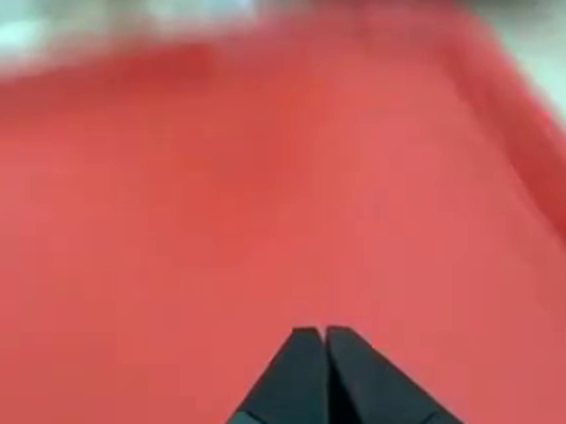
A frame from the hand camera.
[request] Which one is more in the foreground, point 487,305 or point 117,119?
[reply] point 487,305
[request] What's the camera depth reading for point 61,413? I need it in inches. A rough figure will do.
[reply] about 9 inches
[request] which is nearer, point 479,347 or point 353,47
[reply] point 479,347
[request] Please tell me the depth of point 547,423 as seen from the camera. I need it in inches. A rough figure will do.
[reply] about 8 inches
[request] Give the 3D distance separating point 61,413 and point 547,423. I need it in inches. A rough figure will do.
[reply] about 7 inches
